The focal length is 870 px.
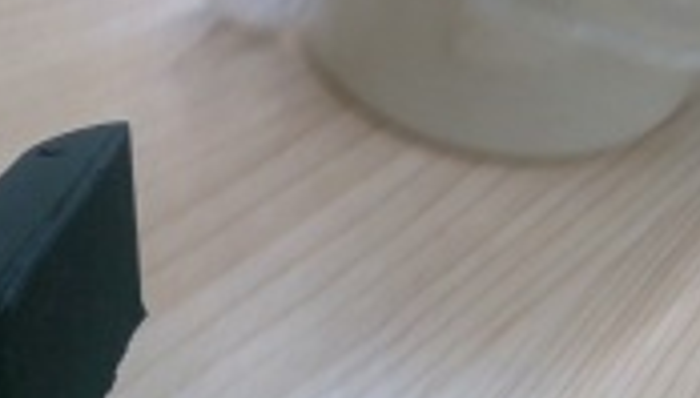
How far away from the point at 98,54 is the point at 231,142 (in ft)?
0.173

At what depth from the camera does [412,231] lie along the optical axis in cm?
22.4

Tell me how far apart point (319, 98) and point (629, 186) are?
0.292ft

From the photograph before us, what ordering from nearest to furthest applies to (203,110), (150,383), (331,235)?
(150,383) < (331,235) < (203,110)

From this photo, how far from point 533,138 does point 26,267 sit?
6.99 inches

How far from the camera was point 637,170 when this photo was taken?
24.1 centimetres

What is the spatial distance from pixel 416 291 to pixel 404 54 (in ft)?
0.192

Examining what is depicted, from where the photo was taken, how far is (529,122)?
22.5cm

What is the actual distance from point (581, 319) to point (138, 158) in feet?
0.394

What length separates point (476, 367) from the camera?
0.665 feet

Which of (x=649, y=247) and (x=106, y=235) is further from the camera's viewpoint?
(x=649, y=247)

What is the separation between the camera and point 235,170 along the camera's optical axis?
0.759 feet

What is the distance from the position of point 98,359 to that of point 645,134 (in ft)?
0.652

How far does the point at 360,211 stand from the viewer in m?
0.227

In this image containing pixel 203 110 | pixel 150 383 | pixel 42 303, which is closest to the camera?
pixel 42 303

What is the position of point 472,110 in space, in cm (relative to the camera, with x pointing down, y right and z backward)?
(-2.3, 3.1, -22.4)

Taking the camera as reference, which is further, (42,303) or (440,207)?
(440,207)

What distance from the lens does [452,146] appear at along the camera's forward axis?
241 millimetres

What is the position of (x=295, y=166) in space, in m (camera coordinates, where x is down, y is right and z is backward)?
(-0.009, -0.015, -0.234)

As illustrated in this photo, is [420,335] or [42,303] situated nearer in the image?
[42,303]

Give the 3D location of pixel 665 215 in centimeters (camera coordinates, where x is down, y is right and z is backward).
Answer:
(0.4, 8.4, -23.3)

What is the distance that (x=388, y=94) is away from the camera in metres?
0.233

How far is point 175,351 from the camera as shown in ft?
0.653
